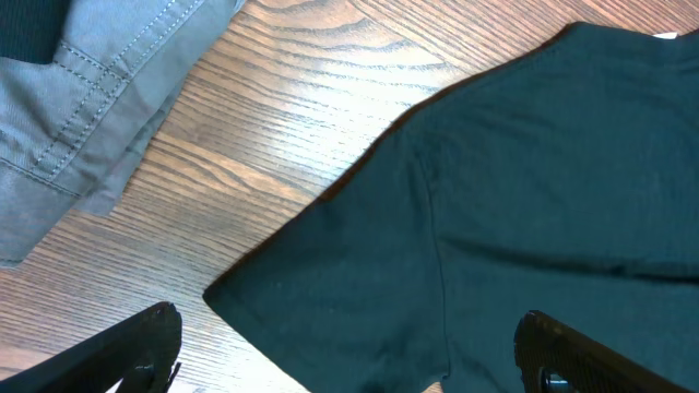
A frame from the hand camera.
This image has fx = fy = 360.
In the wrist camera image, which vertical direction is the black fabric @ (x=513, y=211) from the grey garment @ (x=85, y=104)? Reply with down or up.
Answer:
Down
Is the grey garment @ (x=85, y=104) to the right of the black fabric @ (x=513, y=211) or to the left of it, in the image?
Answer:
Left
i need to know: does the black fabric @ (x=513, y=211) go farther from the camera or closer to the camera when it's moved to the grey garment @ (x=85, y=104)?
Answer:
Closer
